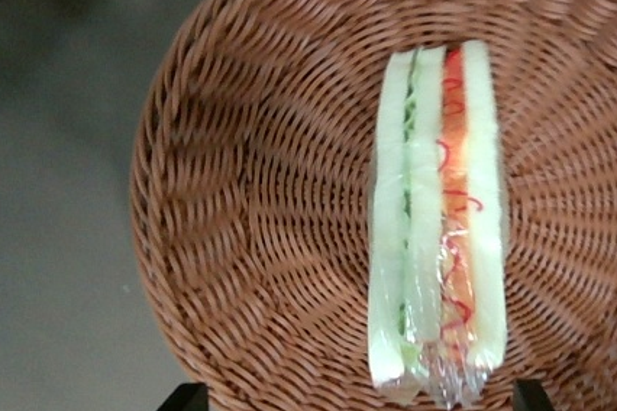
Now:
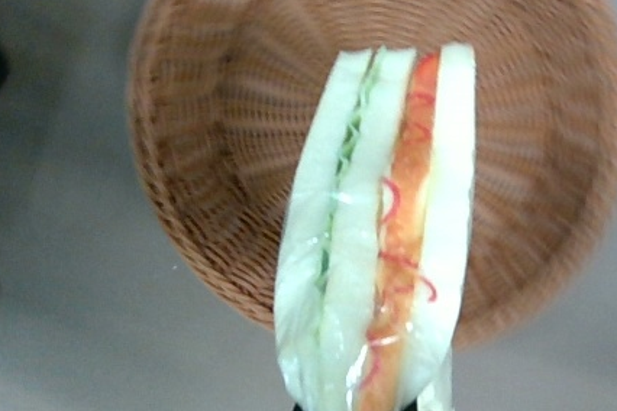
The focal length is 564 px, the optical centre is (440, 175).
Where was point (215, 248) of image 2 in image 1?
[195, 299]
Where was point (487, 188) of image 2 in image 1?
[538, 320]
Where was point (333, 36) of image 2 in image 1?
hidden
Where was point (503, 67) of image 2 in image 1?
[606, 191]
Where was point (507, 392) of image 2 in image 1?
out of view
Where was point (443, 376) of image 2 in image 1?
moved
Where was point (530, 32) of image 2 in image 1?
out of view
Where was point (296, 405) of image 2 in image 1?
on the gripper
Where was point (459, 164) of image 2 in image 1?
moved
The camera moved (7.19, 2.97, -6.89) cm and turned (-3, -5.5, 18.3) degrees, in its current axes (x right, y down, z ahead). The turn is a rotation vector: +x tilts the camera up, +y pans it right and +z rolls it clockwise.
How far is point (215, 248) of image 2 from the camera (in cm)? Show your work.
In image 1: (195, 299)
Lens distortion: small
With the camera's turn undone = (195, 299) rotated by (3, 5.5, -18.3) degrees = (303, 324)
Shift in x = 303 - 215 = 88 px
Pixels from centre = 303 - 440 = -137 px
Depth = (focal length × move right - pixels from centre × move ahead) / shift = (564 × 7.19 - (-137) × (-6.89)) / 88 = (4055.16 - 943.93) / 88 = 3111.23 / 88 = 35.4 cm
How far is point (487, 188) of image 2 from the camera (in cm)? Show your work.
In image 1: (538, 320)
Lens distortion: small
With the camera's turn undone = (538, 320) rotated by (3, 5.5, -18.3) degrees = (630, 245)
Shift in x = 630 - 487 = 143 px
Pixels from centre = 630 - 440 = 190 px
Depth = (focal length × move right - pixels from centre × move ahead) / shift = (564 × 7.19 - 190 × (-6.89)) / 143 = (4055.16 - (-1309.1)) / 143 = 5364.26 / 143 = 37.5 cm
